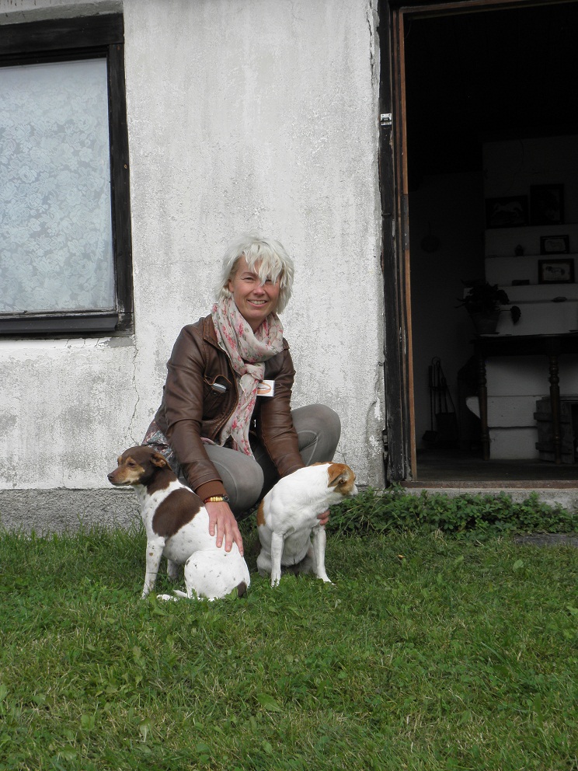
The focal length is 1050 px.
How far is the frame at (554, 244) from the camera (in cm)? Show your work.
Edge pixels: (540, 245), (569, 244)
Real size ≈ 17.4 cm
Size in pixels = √((569 − 540)² + (245 − 244)²) = 29 px
Distance from the camera = focal length × real size / size in pixels = 1050 × 17.4 / 29 = 630.0 cm
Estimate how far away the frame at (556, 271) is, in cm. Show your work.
Edge pixels: (537, 271), (574, 271)
Real size ≈ 21.6 cm
Size in pixels = 574 − 537 = 37 px
Distance from the camera = focal length × real size / size in pixels = 1050 × 21.6 / 37 = 613.0 cm
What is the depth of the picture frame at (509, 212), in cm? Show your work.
Edge pixels: (485, 211), (528, 211)
Real size ≈ 25.8 cm
Size in pixels = 528 − 485 = 43 px
Distance from the camera = focal length × real size / size in pixels = 1050 × 25.8 / 43 = 630.0 cm
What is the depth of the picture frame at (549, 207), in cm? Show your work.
Edge pixels: (546, 184), (546, 225)
Real size ≈ 24.2 cm
Size in pixels = 225 − 184 = 41 px
Distance from the camera = focal length × real size / size in pixels = 1050 × 24.2 / 41 = 619.8 cm
